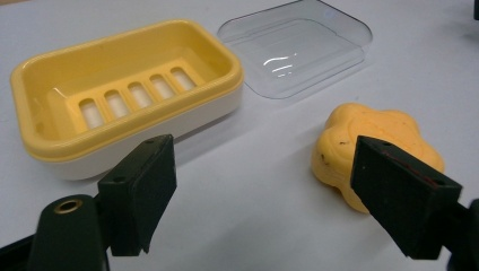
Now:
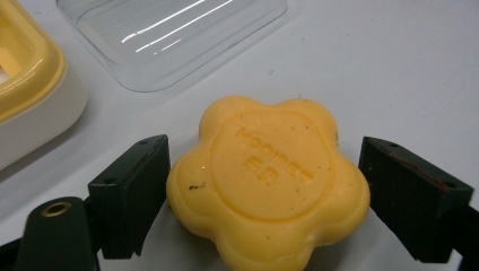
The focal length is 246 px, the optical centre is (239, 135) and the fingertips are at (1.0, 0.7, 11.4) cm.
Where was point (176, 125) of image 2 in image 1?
[296, 121]
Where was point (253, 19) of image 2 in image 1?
[342, 62]
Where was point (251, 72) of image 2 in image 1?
[343, 97]
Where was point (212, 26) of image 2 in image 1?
[316, 63]
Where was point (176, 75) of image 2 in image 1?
[294, 90]
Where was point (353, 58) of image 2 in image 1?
[416, 96]
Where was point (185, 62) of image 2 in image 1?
[300, 83]
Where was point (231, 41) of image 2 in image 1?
[327, 74]
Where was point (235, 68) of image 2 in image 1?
[332, 92]
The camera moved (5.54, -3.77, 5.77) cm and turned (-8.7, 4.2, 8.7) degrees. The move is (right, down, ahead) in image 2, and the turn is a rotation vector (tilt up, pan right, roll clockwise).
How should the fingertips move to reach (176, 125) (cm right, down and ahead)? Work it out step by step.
Same point in image 1: (296, 121)
Lens distortion: small
Corrected for the turn = (296, 121) rotated by (8.7, -4.2, -8.7) degrees = (273, 76)
Parallax in x = 273 − 176 = 97 px
Pixels from centre = 273 − 239 = 34 px
Depth = (focal length × move right − pixels from centre × move ahead) / parallax = (246 × 5.54 − 34 × 5.77) / 97 = (1362.84 − 196.18) / 97 = 1166.66 / 97 = 12.0 cm
Right of the camera = (x − centre x) × depth / focal length = (176 − 239) × 12.0 / 246 = -3.1 cm
Down from the camera = (y − centre y) × depth / focal length = (125 − 135) × 12.0 / 246 = -0.5 cm
Offset = (right, down, depth) − fingertips = (-3.1, -0.5, 12.0) − (1.0, 0.7, 11.4) = (-4.1, -1.2, 0.6) cm
If I closed now, would that point be between the fingertips? maybe
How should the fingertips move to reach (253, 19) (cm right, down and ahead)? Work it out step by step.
Same point in image 1: (342, 62)
Lens distortion: small
Corrected for the turn = (342, 62) rotated by (8.7, -4.2, -8.7) degrees = (312, 7)
Parallax in x = 312 − 253 = 59 px
Pixels from centre = 312 − 239 = 73 px
Depth = (focal length × move right − pixels from centre × move ahead) / parallax = (246 × 5.54 − 73 × 5.77) / 59 = (1362.84 − 421.21) / 59 = 941.63 / 59 = 16.0 cm
Right of the camera = (x − centre x) × depth / focal length = (253 − 239) × 16.0 / 246 = 0.9 cm
Down from the camera = (y − centre y) × depth / focal length = (19 − 135) × 16.0 / 246 = -7.5 cm
Offset = (right, down, depth) − fingertips = (0.9, -7.5, 16.0) − (1.0, 0.7, 11.4) = (-0.1, -8.2, 4.6) cm
If I closed now, would that point be between the fingertips? no
